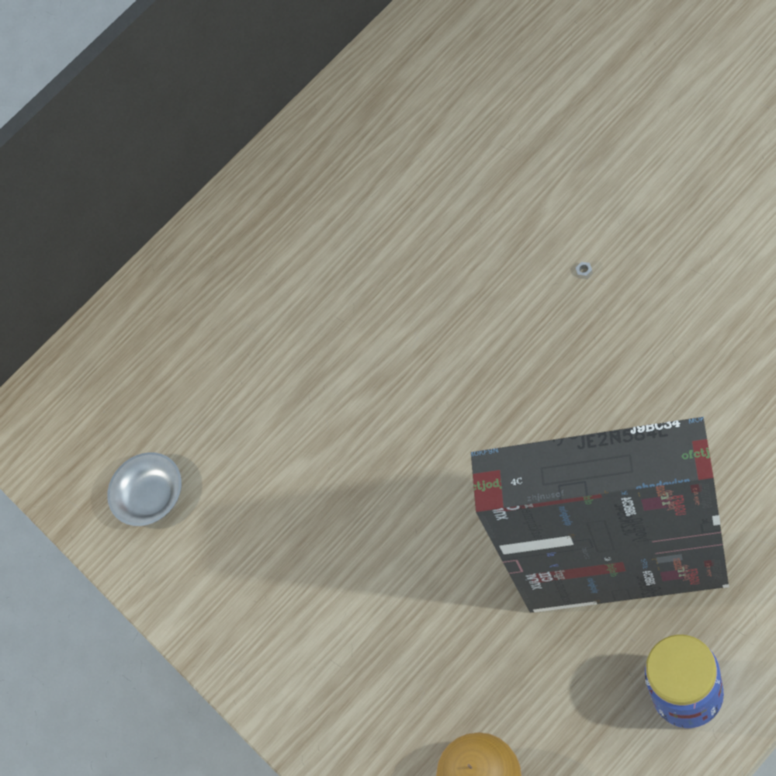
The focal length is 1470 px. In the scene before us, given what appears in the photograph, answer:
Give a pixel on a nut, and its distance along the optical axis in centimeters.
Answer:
(585, 274), 159.7 centimeters

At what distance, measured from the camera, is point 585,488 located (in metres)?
1.20

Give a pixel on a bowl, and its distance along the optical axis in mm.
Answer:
[144,489], 1622 mm

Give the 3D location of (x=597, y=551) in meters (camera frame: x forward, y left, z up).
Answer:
(1.310, -0.187, -0.146)

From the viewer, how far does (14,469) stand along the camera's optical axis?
1681 mm

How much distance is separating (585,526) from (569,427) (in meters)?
0.29

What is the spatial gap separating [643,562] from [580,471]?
0.18 metres

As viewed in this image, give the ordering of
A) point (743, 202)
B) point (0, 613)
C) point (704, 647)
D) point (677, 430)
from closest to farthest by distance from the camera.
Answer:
point (677, 430) < point (704, 647) < point (743, 202) < point (0, 613)

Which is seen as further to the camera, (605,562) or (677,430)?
(605,562)

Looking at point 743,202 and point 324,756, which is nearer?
point 324,756

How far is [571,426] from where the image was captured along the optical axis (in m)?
1.53

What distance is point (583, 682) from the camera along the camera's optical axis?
1411 millimetres

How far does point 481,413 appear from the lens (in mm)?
1564

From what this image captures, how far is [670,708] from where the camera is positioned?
51.52 inches

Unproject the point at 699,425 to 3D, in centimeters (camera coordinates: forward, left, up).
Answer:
(119.7, -25.4, -3.1)

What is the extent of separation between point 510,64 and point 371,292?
0.34 m

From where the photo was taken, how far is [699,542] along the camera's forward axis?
130.4 centimetres

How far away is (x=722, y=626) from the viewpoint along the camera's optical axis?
1.40m

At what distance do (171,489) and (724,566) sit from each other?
607mm
